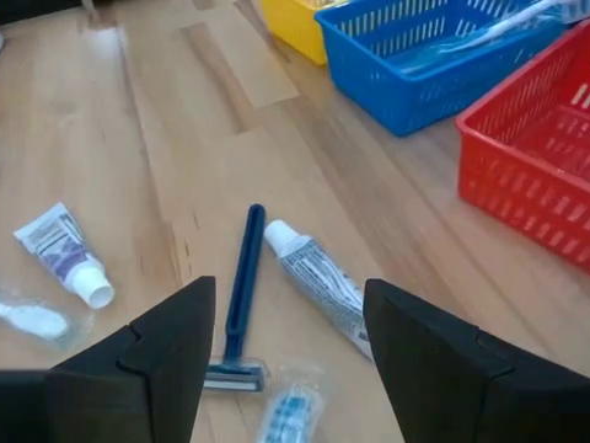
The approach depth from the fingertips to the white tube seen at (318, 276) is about eight centimetres.
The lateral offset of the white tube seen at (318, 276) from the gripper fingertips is two centimetres right.
